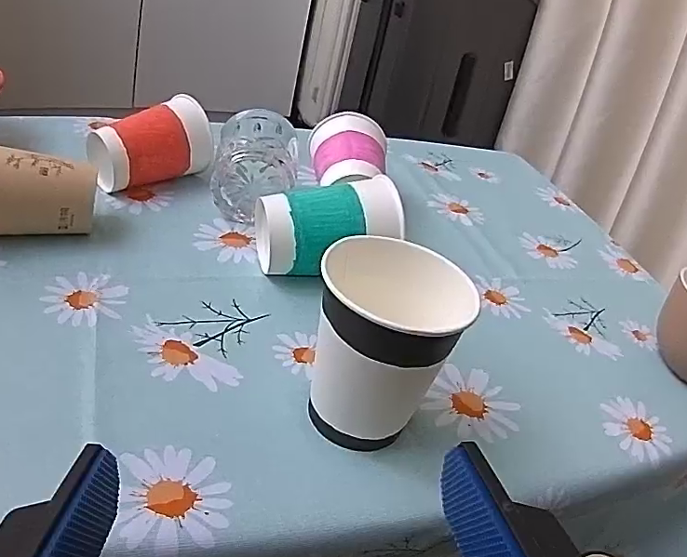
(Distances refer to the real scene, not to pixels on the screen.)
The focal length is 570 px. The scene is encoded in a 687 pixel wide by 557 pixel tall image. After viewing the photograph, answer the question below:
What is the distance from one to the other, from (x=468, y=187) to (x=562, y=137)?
0.829 m

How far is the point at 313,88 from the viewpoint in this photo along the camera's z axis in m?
1.697

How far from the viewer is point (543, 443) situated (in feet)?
1.061

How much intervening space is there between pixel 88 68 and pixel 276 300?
1.479m

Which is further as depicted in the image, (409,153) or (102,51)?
(102,51)

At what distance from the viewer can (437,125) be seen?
4.593 feet

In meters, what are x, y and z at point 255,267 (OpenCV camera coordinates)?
(-0.062, -0.008, 0.406)

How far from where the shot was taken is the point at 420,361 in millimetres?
249

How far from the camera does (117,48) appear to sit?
1507mm

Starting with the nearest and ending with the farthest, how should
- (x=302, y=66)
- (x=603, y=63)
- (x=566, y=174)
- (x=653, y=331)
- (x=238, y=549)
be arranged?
(x=238, y=549)
(x=653, y=331)
(x=603, y=63)
(x=566, y=174)
(x=302, y=66)

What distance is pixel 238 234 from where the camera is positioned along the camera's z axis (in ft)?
1.440

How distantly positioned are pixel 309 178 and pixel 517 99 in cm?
104.9

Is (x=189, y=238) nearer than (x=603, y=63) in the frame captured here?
Yes

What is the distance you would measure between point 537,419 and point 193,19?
5.147 ft

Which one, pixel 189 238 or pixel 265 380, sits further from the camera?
pixel 189 238

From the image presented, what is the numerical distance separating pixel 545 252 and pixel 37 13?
1.531 m

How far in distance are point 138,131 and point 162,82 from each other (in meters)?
1.331

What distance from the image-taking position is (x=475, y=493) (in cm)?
10.1

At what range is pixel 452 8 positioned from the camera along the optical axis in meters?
1.230

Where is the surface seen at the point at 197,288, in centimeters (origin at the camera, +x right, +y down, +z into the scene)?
(-9.6, 0.6, 37.1)

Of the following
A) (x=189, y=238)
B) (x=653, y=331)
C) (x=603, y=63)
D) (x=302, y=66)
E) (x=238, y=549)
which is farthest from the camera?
(x=302, y=66)

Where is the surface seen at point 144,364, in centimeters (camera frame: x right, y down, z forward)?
(-10.9, 4.8, 30.2)

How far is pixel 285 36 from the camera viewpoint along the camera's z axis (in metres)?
1.656
